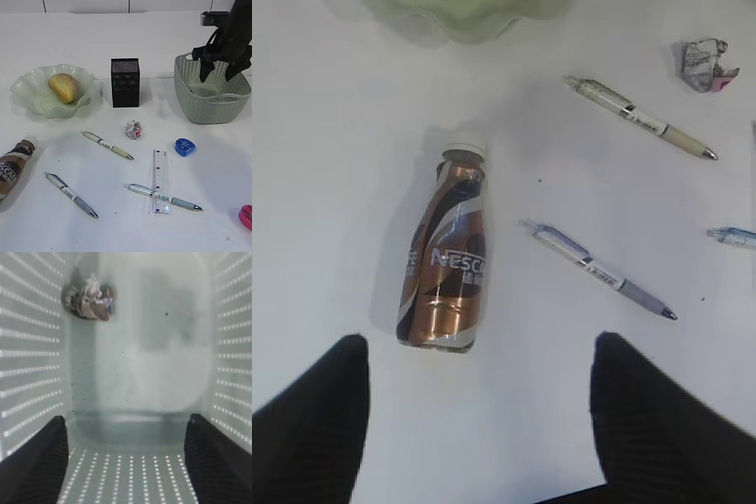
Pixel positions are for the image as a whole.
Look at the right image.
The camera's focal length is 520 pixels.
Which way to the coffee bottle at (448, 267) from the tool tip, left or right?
Going by the photo, left.
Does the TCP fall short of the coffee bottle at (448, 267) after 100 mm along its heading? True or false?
true
